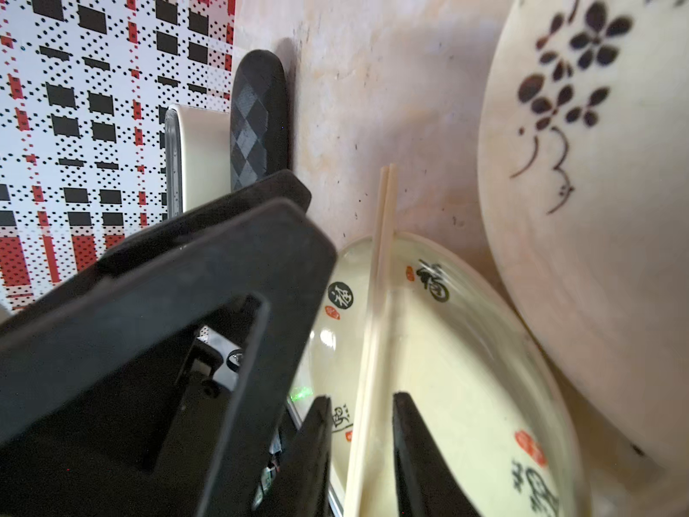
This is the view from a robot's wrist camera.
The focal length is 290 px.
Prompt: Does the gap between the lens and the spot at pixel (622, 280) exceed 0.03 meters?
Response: Yes.

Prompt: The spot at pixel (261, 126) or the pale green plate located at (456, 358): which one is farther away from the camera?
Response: The spot at pixel (261, 126), it's more distant.

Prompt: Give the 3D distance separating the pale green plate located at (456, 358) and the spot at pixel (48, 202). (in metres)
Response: Roughly 0.507 meters.

